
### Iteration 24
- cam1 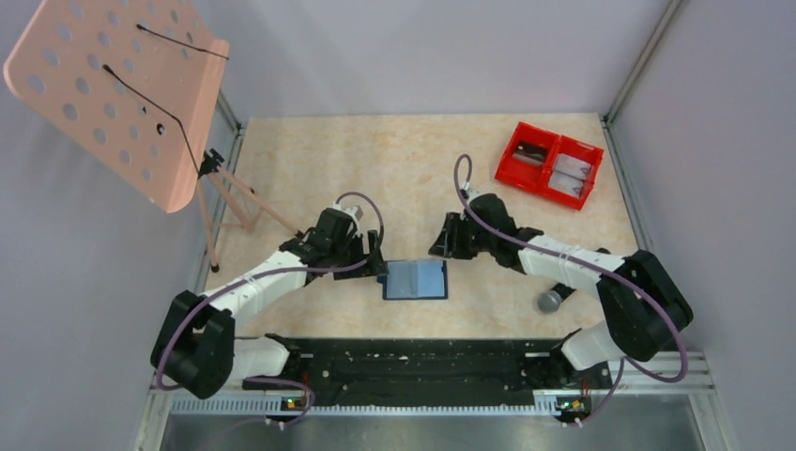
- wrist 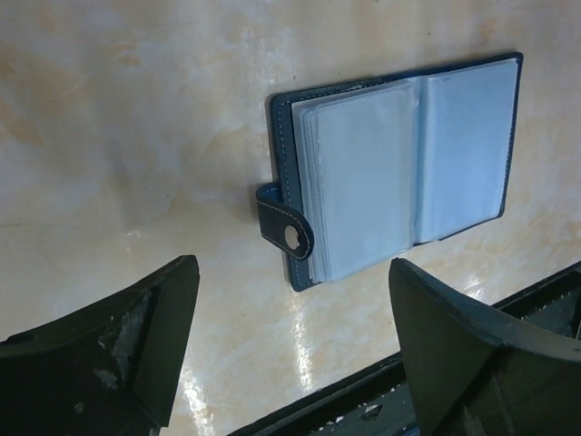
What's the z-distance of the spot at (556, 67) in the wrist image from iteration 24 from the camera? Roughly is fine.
About 246 mm
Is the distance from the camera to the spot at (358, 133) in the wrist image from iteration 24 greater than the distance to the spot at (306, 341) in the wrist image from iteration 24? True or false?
False

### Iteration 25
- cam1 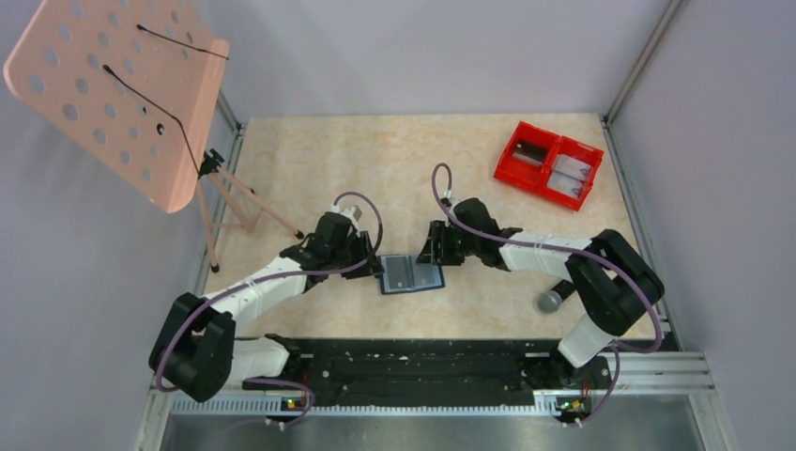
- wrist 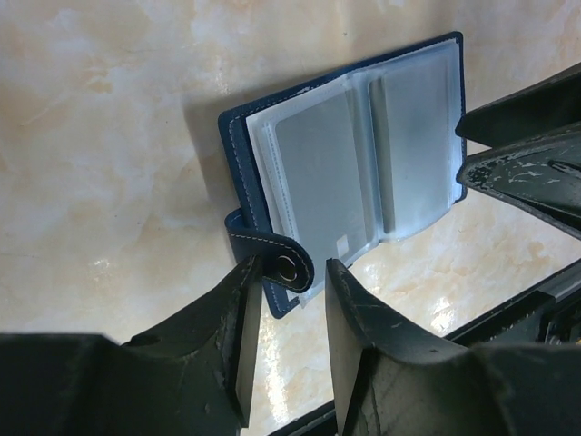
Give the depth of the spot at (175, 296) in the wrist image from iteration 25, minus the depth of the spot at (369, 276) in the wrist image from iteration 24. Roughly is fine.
-60 mm
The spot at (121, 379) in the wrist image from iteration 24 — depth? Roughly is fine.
About 85 mm
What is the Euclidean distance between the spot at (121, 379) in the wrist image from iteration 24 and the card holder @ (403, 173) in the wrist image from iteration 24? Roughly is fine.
About 168 mm
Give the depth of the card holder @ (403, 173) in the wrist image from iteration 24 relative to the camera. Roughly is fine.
About 209 mm
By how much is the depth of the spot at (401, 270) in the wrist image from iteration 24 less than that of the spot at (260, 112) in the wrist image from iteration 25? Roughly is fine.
24 mm
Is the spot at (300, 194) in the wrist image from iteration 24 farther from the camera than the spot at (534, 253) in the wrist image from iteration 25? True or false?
False
